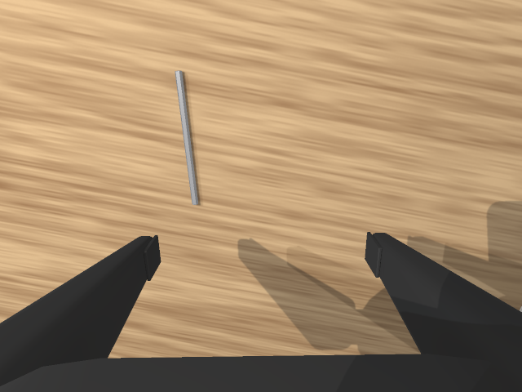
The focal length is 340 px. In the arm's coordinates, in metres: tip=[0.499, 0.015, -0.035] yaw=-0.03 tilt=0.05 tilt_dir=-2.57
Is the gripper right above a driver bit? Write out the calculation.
Driver bit: pixel (186, 136)
Going straight down, the gripper lands at: (266, 199)
Error right in the image: about -0.040 m
Error up in the image: about 0.035 m
Image right, in the arm's axes = (cos(yaw), sin(yaw)) = (cos(-0.03), sin(-0.03)) = (1.000, -0.030)
Image up, in the arm's axes = (-sin(yaw), cos(yaw)) = (0.030, 1.000)
Move = error right * image right + error up * image up = -0.040 * (1.000, -0.030) + 0.035 * (0.030, 1.000) = (-0.039, 0.036) m
New position = tip + move = (0.499, 0.015) + (-0.039, 0.036) = (0.460, 0.051) m
Length of the move = sqrt((-0.039)^2 + 0.036^2) = 0.053 m
Lined up (within 0.02 m)? 0.053 >= 0.02, so no
